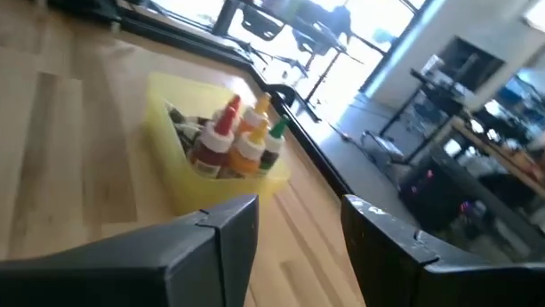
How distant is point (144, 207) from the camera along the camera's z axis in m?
0.281

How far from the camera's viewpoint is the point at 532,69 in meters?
3.003

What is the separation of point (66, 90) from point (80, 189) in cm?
16.1

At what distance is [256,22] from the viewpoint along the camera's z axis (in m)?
2.983

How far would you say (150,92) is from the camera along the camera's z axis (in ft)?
1.137

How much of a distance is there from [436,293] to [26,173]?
31.2cm

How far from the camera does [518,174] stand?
2187 mm

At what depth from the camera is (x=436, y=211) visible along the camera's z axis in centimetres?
257.5

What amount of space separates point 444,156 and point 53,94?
125.63 inches

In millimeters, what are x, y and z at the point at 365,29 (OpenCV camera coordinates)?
(1347, -1781, 4126)

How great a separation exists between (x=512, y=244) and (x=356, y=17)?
3252 mm

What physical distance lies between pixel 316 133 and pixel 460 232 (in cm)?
160.5

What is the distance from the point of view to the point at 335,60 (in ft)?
10.806

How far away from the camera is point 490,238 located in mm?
2390

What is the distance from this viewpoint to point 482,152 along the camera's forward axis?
105.44 inches

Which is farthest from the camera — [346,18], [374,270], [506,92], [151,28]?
[346,18]

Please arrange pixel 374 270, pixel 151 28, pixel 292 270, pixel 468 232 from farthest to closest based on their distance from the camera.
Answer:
pixel 468 232
pixel 151 28
pixel 292 270
pixel 374 270

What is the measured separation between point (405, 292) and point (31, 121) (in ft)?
1.187

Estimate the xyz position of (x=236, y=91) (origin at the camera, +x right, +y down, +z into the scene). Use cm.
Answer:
(-7.6, -13.1, 60.9)

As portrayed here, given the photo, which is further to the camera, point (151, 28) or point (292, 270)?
point (151, 28)

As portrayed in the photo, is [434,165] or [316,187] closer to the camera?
[316,187]

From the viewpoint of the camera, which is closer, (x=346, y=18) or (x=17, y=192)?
(x=17, y=192)

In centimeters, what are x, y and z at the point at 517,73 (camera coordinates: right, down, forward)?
(270.6, -88.3, 310.8)
